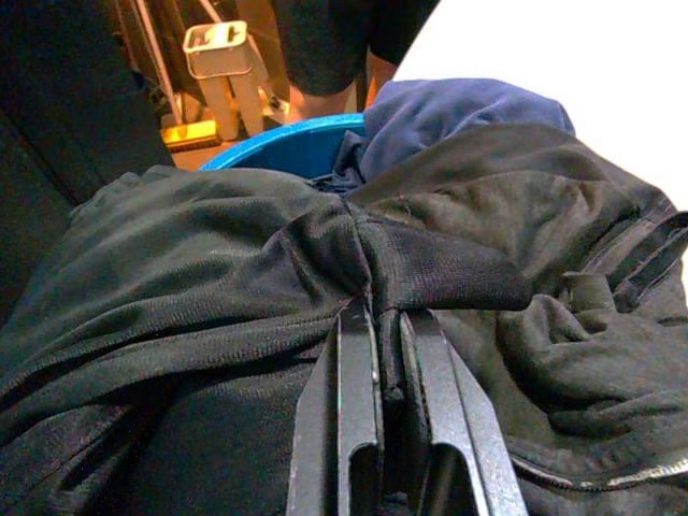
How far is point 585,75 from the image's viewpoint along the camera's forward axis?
0.921ft

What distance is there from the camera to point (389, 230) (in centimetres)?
10.9

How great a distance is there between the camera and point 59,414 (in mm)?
103

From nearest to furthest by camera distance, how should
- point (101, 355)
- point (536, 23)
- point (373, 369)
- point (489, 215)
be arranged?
point (373, 369) → point (101, 355) → point (489, 215) → point (536, 23)

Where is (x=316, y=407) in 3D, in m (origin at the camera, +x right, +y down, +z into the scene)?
(-0.004, 0.025, 0.069)

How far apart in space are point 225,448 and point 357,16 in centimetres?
60.6

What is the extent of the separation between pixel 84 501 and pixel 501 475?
9.4 centimetres

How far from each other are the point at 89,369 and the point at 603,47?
12.80 inches

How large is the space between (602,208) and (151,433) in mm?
173

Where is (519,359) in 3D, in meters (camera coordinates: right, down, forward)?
(0.053, 0.032, 0.131)

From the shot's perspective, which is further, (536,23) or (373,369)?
(536,23)

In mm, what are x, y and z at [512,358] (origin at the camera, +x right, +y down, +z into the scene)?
(51, 32, 133)

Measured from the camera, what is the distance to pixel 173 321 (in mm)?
111

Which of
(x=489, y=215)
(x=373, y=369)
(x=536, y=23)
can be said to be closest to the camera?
(x=373, y=369)

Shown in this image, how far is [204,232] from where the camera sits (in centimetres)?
14.8

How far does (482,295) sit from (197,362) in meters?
0.069

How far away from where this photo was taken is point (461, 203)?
17.2 cm

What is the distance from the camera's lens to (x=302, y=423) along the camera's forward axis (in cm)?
6.8

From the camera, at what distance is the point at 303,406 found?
70mm

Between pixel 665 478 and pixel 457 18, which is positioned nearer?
pixel 665 478

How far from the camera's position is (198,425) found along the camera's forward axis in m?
0.104

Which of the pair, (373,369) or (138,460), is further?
(138,460)

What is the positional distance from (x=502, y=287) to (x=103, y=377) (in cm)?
9.7
